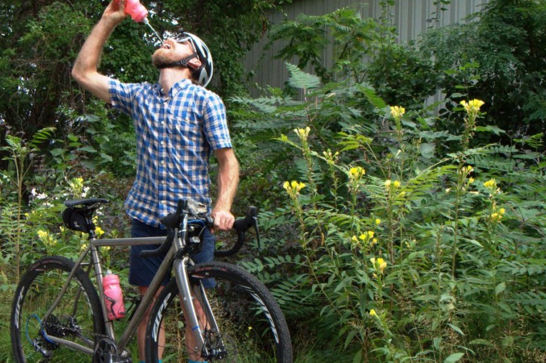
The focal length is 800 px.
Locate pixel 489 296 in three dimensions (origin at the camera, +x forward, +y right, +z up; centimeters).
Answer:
(450, 122, -65)

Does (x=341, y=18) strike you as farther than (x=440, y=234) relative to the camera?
Yes

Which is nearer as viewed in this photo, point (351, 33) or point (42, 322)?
point (42, 322)

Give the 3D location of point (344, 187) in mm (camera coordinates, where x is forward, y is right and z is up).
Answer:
(5659, 508, -43)

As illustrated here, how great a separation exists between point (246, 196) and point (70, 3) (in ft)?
29.9

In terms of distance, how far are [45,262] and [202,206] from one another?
135 cm

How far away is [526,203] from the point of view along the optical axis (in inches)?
193

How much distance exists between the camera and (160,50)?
4.51m

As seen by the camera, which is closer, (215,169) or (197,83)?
(197,83)

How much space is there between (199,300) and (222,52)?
1079 cm

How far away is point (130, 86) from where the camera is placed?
4.62 metres

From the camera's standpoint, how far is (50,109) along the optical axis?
1504 cm

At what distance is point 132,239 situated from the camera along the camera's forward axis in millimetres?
4296

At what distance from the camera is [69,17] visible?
13.0m

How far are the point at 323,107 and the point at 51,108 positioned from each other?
10202 mm

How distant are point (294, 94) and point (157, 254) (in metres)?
2.71

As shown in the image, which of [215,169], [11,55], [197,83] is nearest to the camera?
[197,83]

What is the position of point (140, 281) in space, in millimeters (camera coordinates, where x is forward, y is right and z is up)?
(4435, -741, -561)

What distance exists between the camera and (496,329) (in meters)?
4.44

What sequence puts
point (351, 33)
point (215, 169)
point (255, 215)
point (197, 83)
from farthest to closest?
point (351, 33) > point (215, 169) > point (197, 83) > point (255, 215)

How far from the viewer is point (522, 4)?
866 cm

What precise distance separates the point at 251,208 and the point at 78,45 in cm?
1049

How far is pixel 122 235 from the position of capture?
650 cm
